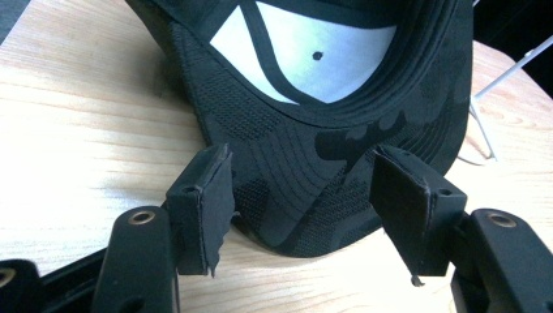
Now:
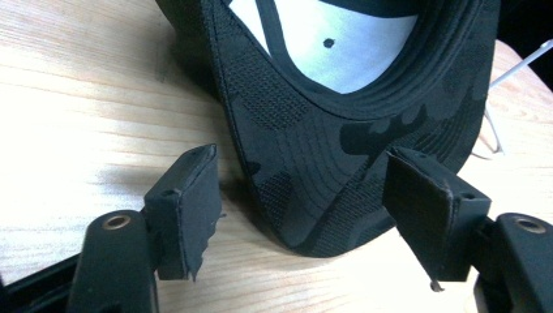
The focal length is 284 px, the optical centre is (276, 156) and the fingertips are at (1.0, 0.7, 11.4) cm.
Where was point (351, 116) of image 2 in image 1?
[326, 125]
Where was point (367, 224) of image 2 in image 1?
[350, 226]
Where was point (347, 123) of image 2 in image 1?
[322, 131]
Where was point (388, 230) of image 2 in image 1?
[372, 231]
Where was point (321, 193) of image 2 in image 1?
[299, 197]
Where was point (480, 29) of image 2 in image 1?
[455, 36]
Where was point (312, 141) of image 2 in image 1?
[286, 149]
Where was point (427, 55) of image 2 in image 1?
[404, 63]
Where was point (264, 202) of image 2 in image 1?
[241, 206]
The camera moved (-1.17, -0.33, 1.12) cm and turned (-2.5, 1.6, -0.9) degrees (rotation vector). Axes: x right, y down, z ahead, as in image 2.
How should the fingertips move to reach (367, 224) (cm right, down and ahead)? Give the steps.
In image 1: (350, 226)
Lens distortion: small
With the camera's turn undone = (350, 226) rotated by (2.5, -1.6, 0.9) degrees = (340, 214)
Shift in x = 340 - 367 = -27 px
Pixels from centre = 340 - 276 = 64 px
Depth = (focal length · move right - pixels from centre · move ahead) / shift = (284 · (-1.17) - 64 · 1.12) / (-27) = (-332.28 - 71.68) / (-27) = -403.96 / (-27) = 15.0 cm
Right of the camera = (x - centre x) · depth / focal length = (367 - 276) · 15.0 / 284 = 4.8 cm
Down from the camera = (y - centre y) · depth / focal length = (224 - 156) · 15.0 / 284 = 3.6 cm
Offset = (right, down, depth) - fingertips = (4.8, 3.6, 15.0) - (1.0, 0.7, 11.4) = (3.8, 2.9, 3.6) cm
Would the fingertips close on that exact spot? no
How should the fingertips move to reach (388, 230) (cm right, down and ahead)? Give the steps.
In image 1: (372, 231)
Lens distortion: small
With the camera's turn undone = (372, 231) rotated by (2.5, -1.6, 0.9) degrees = (361, 219)
Shift in x = 361 - 388 = -27 px
Pixels from centre = 361 - 276 = 85 px
Depth = (focal length · move right - pixels from centre · move ahead) / shift = (284 · (-1.17) - 85 · 1.12) / (-27) = (-332.28 - 95.2) / (-27) = -427.48 / (-27) = 15.8 cm
Right of the camera = (x - centre x) · depth / focal length = (388 - 276) · 15.8 / 284 = 6.2 cm
Down from the camera = (y - centre y) · depth / focal length = (230 - 156) · 15.8 / 284 = 4.1 cm
Offset = (right, down, depth) - fingertips = (6.2, 4.1, 15.8) - (1.0, 0.7, 11.4) = (5.2, 3.4, 4.4) cm
Would the fingertips close on that exact spot? no
